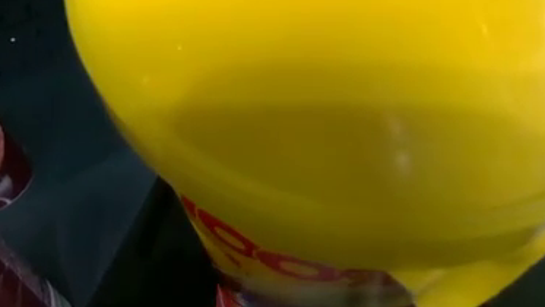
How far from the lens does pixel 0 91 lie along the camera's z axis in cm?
43.9

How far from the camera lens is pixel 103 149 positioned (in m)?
0.384

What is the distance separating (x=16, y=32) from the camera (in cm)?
43.1

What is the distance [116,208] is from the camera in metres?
0.347

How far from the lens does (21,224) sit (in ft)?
1.130

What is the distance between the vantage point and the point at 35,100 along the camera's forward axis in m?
0.430

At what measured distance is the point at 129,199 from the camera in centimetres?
35.1

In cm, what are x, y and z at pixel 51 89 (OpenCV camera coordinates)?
(-20.2, -5.9, 43.8)

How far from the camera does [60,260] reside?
324 millimetres

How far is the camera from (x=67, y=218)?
34.5cm
